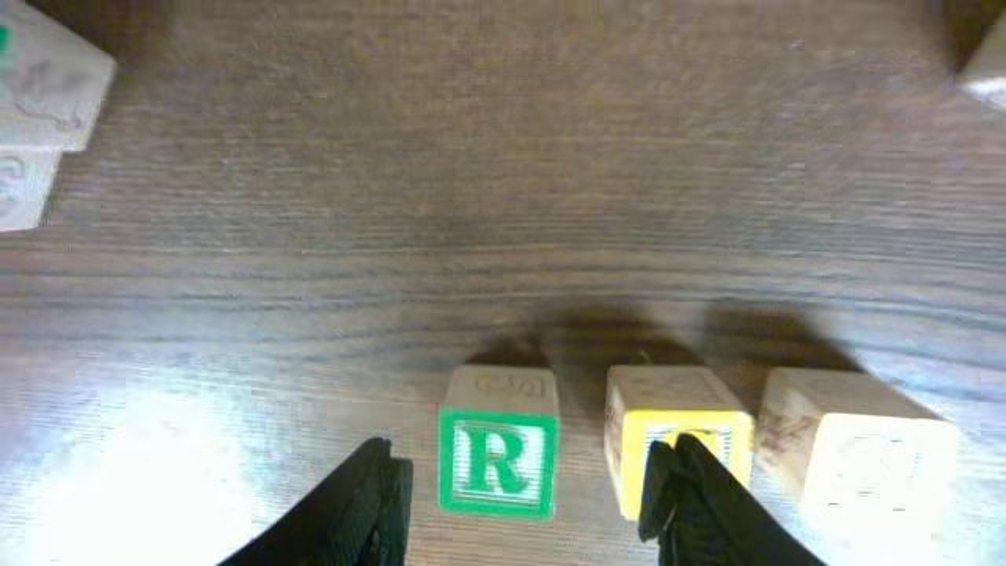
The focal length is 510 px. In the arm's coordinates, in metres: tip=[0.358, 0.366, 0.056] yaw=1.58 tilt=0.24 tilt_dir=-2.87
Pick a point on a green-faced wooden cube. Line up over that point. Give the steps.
Green-faced wooden cube: at (500, 403)
Spot straight below the gripper: (508, 386)
Offset right in the picture ≈ -0.002 m
Offset up in the picture ≈ -0.004 m
Picture right, in the arm's axes = (cos(yaw), sin(yaw)) = (cos(1.58), sin(1.58)) = (-0.009, 1.000)
Picture up, in the arm's axes = (-sin(yaw), cos(yaw)) = (-1.000, -0.009)
Move = offset right × picture right + offset up × picture up = -0.002 × (-0.009, 1.000) + (-0.004) × (-1.000, -0.009) = (0.004, -0.002) m
New position = tip + move = (0.358, 0.366) + (0.004, -0.002) = (0.362, 0.364) m
Distance to move = √(0.004² + (-0.002)²) = 0.004 m
Lined up already (within 0.02 m)? 0.004 < 0.02, so yes
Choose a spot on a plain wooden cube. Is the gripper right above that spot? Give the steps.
Plain wooden cube: at (857, 448)
Spot straight below the gripper: (508, 386)
Offset right in the picture ≈ 0.086 m
Offset up in the picture ≈ -0.012 m
Picture right, in the arm's axes = (cos(yaw), sin(yaw)) = (cos(1.58), sin(1.58)) = (-0.009, 1.000)
Picture up, in the arm's axes = (-sin(yaw), cos(yaw)) = (-1.000, -0.009)
Move = offset right × picture right + offset up × picture up = 0.086 × (-0.009, 1.000) + (-0.012) × (-1.000, -0.009) = (0.011, 0.086) m
New position = tip + move = (0.358, 0.366) + (0.011, 0.086) = (0.369, 0.452) m
Distance to move = √(0.011² + 0.086²) = 0.087 m
Lined up (within 0.02 m)? 0.087 ≥ 0.02, so no
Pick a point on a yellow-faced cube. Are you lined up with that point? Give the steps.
Yellow-faced cube: at (668, 400)
Spot straight below the gripper: (508, 386)
Offset right in the picture ≈ 0.041 m
Offset up in the picture ≈ -0.002 m
Picture right, in the arm's axes = (cos(yaw), sin(yaw)) = (cos(1.58), sin(1.58)) = (-0.009, 1.000)
Picture up, in the arm's axes = (-sin(yaw), cos(yaw)) = (-1.000, -0.009)
Move = offset right × picture right + offset up × picture up = 0.041 × (-0.009, 1.000) + (-0.002) × (-1.000, -0.009) = (0.002, 0.041) m
New position = tip + move = (0.358, 0.366) + (0.002, 0.041) = (0.360, 0.407) m
Distance to move = √(0.002² + 0.041²) = 0.041 m
Lined up (within 0.02 m)? 0.041 ≥ 0.02, so no
